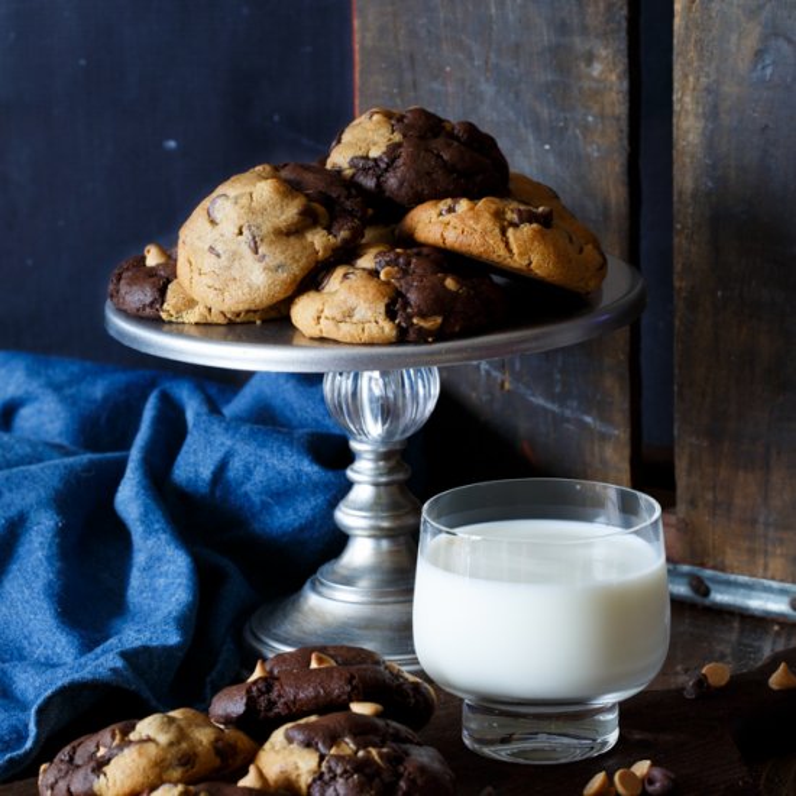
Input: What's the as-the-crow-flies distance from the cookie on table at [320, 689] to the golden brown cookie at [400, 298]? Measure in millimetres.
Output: ~168 millimetres
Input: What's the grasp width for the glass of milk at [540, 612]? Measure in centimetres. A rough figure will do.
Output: ~9 centimetres
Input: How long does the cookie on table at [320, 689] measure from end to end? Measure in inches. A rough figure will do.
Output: ~3 inches
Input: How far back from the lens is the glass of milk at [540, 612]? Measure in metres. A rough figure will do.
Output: ~0.83 metres
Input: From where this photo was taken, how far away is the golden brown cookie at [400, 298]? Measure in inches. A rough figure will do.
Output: ~36 inches
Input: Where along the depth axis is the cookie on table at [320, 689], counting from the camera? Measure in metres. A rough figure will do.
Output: ~0.82 metres
